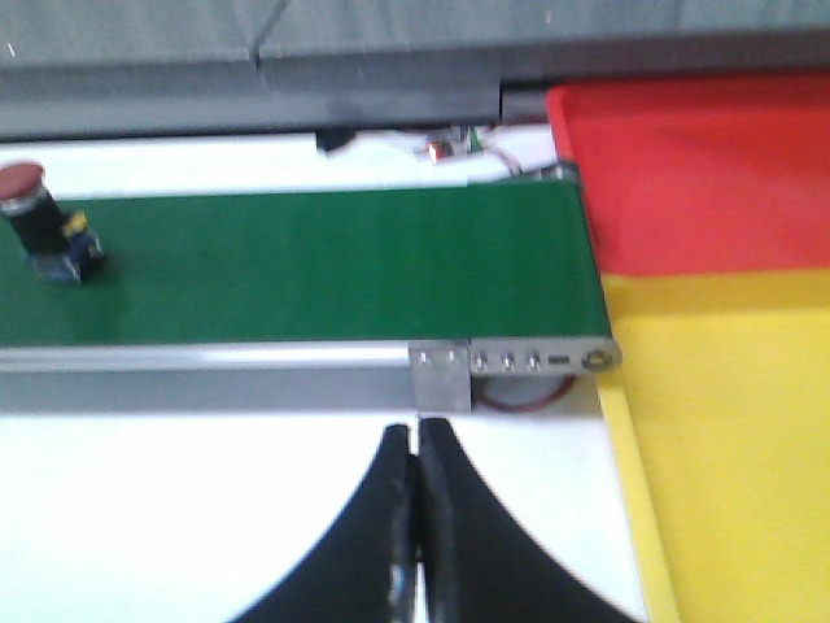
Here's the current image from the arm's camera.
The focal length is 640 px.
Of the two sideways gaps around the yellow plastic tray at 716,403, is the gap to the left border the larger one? yes
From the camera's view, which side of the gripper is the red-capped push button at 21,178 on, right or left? left
